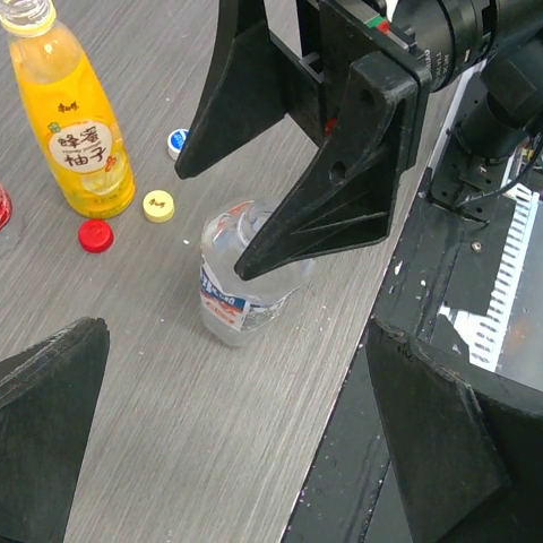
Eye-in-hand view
- In the image, going from the orange juice bottle to the red cap at pixel x=95, y=232, is the direction up or down?
- down
- Is the red cap at pixel x=95, y=232 less wide than 80 millimeters? Yes or no?
- yes
